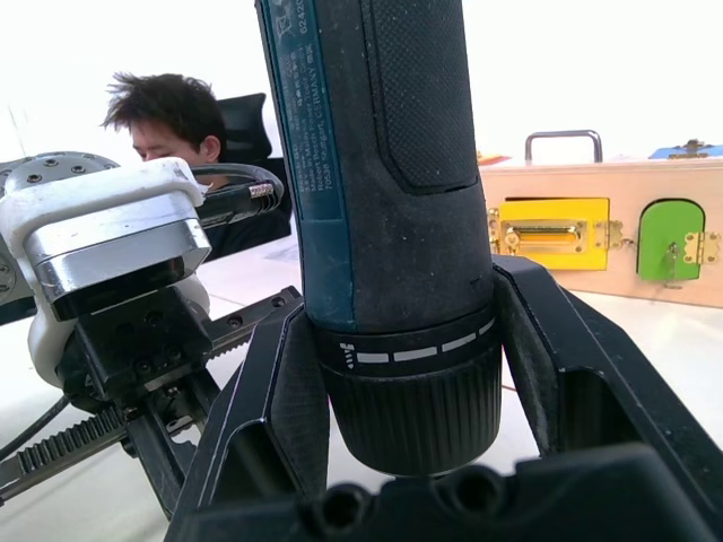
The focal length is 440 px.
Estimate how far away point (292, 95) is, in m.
0.072
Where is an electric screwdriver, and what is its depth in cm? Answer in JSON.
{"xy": [369, 76], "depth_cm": 6.7}
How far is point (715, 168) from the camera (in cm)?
32.7
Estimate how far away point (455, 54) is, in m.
0.072
